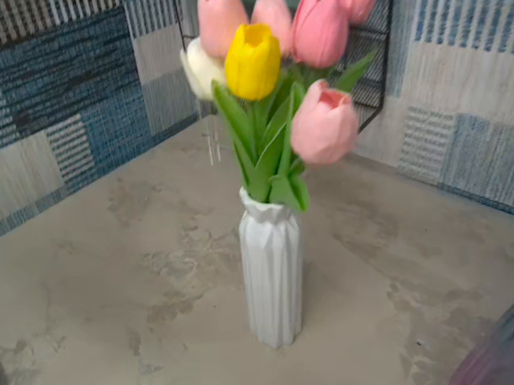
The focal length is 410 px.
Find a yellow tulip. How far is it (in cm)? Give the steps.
Pixel: (254, 53)
Edge pixels: (225, 60), (279, 64)
Apparent span = √((279 − 225)² + (64 − 60)²) = 54 px
True span ≈ 3.3 cm
Distance from the camera = focal length × true span ÷ apparent span = 410 × 3.3 ÷ 54 = 25.1 cm
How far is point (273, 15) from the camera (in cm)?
27.8
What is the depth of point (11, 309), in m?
0.538
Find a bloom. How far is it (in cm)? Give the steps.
Pixel: (323, 18)
Edge pixels: (294, 21), (347, 36)
Apparent span = √((347 − 294)² + (36 − 21)²) = 55 px
True span ≈ 3.5 cm
Distance from the camera = focal length × true span ÷ apparent span = 410 × 3.5 ÷ 55 = 26.1 cm
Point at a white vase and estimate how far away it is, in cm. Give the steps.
Pixel: (270, 230)
Edge pixels: (244, 269), (301, 264)
Apparent span = √((301 − 244)² + (269 − 264)²) = 57 px
True span ≈ 5.5 cm
Distance from the camera = focal length × true span ÷ apparent span = 410 × 5.5 ÷ 57 = 39.6 cm
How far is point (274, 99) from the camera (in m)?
0.288
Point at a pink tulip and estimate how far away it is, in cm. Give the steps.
Pixel: (326, 121)
Edge pixels: (297, 112), (354, 142)
Apparent span = √((354 − 297)² + (142 − 112)²) = 64 px
True span ≈ 3.4 cm
Distance from the camera = focal length × true span ÷ apparent span = 410 × 3.4 ÷ 64 = 21.8 cm
